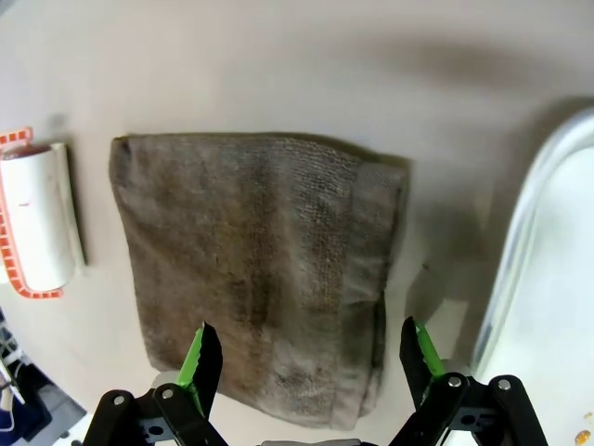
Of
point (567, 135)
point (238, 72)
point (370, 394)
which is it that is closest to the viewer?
point (567, 135)

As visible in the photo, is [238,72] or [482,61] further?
[238,72]

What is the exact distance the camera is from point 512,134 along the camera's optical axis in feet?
0.350

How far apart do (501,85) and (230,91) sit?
11.7 centimetres

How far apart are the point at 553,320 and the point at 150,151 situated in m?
0.215

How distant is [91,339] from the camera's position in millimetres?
299

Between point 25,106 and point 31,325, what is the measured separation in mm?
367

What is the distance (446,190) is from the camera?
0.124 m

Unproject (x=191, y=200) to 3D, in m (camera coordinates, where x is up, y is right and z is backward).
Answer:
(0.014, -0.053, -0.163)

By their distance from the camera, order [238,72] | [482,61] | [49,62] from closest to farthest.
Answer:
[482,61] → [238,72] → [49,62]

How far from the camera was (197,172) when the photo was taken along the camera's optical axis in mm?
157

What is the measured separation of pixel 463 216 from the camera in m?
0.124

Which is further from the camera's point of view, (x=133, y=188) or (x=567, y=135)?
(x=133, y=188)

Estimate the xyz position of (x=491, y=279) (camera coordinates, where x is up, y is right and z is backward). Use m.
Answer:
(-0.021, 0.083, -0.127)

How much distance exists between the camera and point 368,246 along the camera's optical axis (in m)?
0.133

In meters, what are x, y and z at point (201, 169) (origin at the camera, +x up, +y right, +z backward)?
(0.028, -0.045, -0.155)

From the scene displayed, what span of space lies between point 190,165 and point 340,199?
0.248ft

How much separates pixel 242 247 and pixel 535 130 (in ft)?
0.451

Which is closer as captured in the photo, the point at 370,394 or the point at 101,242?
the point at 370,394

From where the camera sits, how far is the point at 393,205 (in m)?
0.124

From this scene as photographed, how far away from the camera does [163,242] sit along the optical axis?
0.182 meters

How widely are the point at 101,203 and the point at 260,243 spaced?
136 millimetres

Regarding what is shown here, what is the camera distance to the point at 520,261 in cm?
10.3
